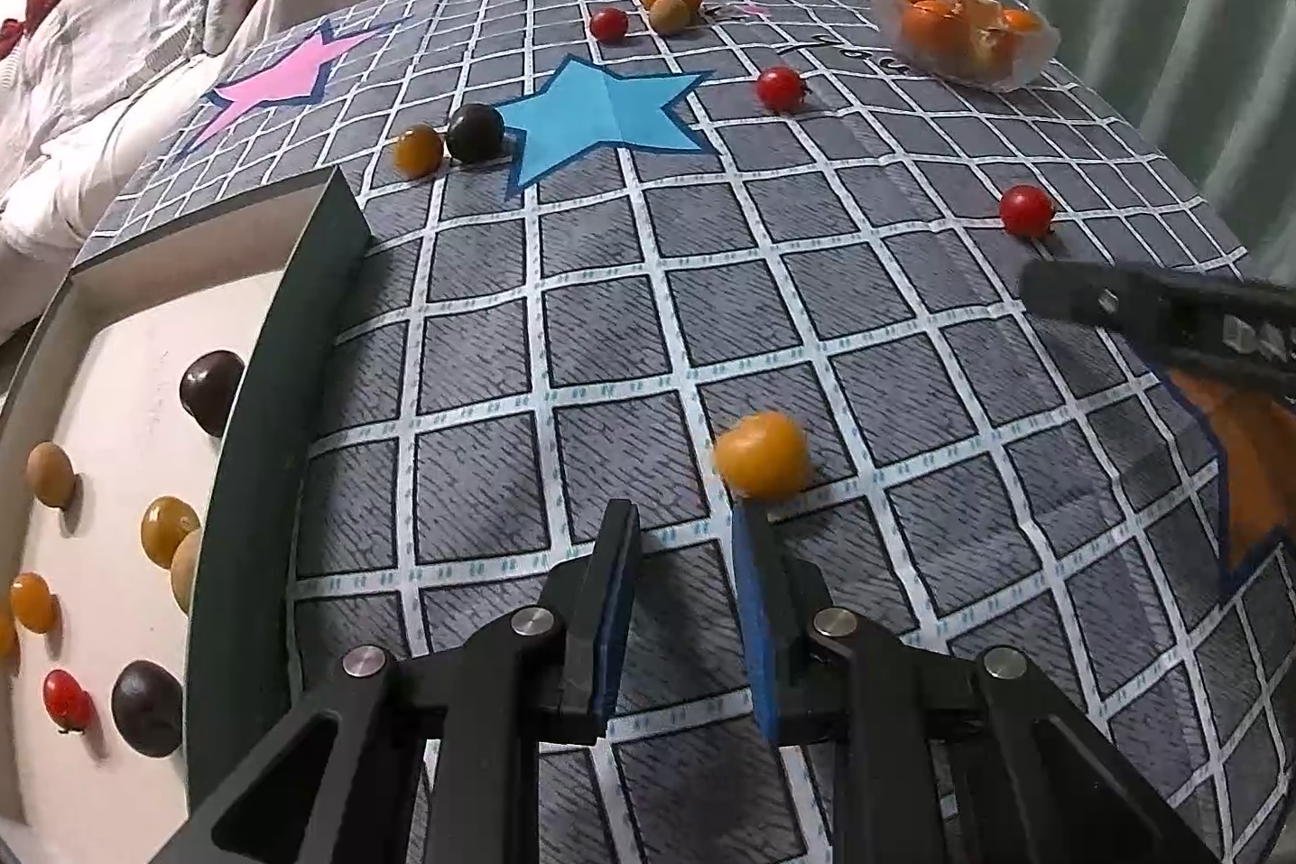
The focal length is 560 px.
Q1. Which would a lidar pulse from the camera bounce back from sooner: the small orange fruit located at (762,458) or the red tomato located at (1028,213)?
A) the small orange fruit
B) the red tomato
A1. A)

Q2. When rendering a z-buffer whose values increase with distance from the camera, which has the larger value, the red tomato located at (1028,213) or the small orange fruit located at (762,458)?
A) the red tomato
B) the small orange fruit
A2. A)

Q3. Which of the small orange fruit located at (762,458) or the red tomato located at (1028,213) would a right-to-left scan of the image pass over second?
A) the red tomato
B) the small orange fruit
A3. B)

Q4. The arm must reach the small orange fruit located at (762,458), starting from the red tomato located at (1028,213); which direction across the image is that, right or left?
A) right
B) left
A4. B)

